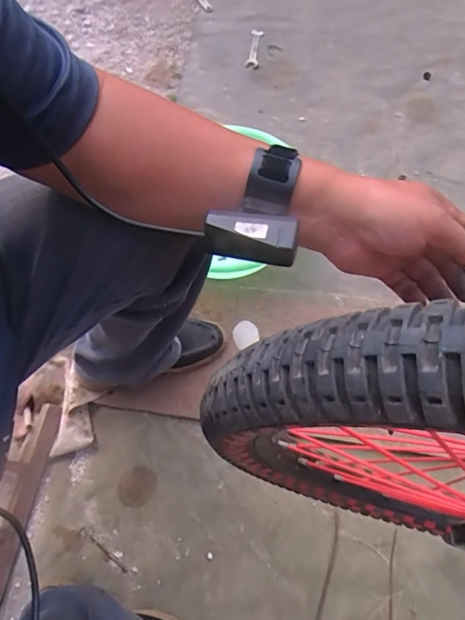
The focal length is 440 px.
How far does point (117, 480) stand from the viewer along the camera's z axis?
2.404 feet

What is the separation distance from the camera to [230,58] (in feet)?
4.191

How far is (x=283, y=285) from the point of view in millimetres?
894

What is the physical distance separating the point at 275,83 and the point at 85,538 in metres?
1.167

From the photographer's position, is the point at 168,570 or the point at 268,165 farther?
the point at 168,570

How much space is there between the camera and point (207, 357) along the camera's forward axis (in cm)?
79.4

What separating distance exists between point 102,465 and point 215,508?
8.11 inches

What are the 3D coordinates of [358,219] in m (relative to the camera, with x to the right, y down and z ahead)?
(0.093, -0.067, 0.324)

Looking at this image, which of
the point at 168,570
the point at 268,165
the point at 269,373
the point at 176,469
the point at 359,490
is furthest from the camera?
the point at 176,469

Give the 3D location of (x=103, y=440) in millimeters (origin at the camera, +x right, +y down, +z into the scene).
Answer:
(-225, 229, 763)

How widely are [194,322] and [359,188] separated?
1.758ft

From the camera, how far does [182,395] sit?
30.85 inches

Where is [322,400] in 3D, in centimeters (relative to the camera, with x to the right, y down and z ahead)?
(4.0, 4.1, 19.5)

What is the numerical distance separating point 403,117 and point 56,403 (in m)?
1.046

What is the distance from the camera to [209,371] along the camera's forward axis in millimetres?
806

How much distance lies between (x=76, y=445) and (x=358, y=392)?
0.687 metres

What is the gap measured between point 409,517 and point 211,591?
1.098 feet

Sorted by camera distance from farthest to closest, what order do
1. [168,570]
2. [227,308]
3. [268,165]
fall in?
[227,308]
[168,570]
[268,165]

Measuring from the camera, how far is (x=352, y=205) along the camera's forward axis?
1.060ft

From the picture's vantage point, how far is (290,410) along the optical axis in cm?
21.3

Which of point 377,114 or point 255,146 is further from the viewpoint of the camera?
point 377,114

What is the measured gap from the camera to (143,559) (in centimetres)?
67.7

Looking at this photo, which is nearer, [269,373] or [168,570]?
[269,373]
